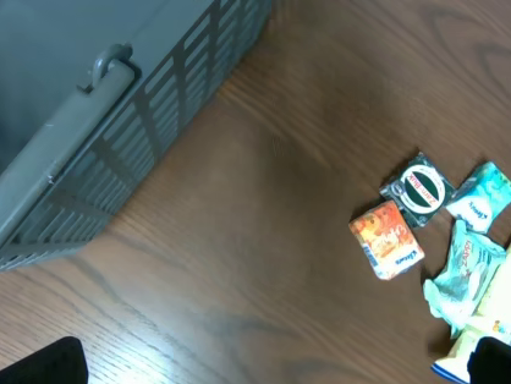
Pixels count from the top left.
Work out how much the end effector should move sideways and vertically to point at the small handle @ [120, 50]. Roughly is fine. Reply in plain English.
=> The in-plane displacement between the gripper axis and the small handle @ [120, 50] amounts to 61 millimetres to the left and 64 millimetres up.
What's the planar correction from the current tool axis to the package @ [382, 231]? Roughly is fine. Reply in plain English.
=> To center the package @ [382, 231] on the tool axis, the gripper moves 116 millimetres to the right and 128 millimetres down.
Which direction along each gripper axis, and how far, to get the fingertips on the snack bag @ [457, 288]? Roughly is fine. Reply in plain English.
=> The TCP reaches the snack bag @ [457, 288] after a tool-frame translation of 202 millimetres to the right, 187 millimetres down and 289 millimetres forward.
